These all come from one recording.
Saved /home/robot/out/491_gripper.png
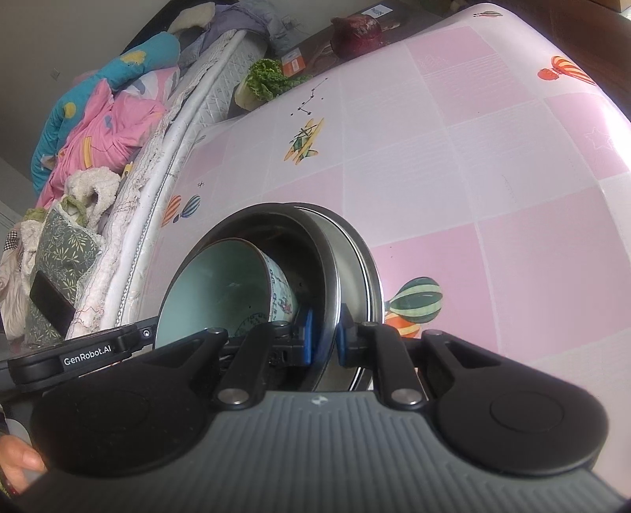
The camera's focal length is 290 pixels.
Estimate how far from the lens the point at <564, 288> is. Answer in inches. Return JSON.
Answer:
{"value_in": 5.1}
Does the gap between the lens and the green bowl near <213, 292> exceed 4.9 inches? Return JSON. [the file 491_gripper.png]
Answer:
{"value": true}
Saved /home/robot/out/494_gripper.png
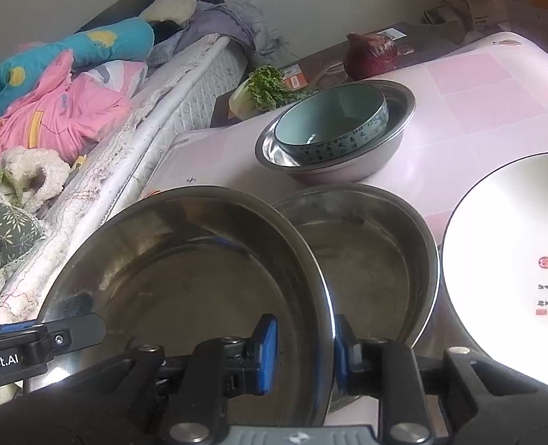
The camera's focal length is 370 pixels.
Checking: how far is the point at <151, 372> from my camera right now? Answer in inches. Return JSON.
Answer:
{"value_in": 3.0}
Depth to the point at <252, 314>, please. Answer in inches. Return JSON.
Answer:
{"value_in": 6.4}
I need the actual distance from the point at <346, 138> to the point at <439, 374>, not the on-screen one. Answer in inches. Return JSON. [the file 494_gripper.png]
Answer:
{"value_in": 10.7}
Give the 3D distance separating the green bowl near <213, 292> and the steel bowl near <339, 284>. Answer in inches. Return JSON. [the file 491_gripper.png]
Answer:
{"value_in": 4.0}
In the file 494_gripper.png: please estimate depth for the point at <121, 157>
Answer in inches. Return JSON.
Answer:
{"value_in": 27.0}
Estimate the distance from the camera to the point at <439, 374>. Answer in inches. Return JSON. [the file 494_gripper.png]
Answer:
{"value_in": 3.1}
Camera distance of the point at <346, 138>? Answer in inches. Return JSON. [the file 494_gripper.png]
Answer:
{"value_in": 12.8}
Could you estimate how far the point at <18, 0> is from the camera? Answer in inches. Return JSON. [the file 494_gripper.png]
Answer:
{"value_in": 62.2}
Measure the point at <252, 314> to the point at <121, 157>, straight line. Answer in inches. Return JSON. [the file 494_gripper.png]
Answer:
{"value_in": 24.5}
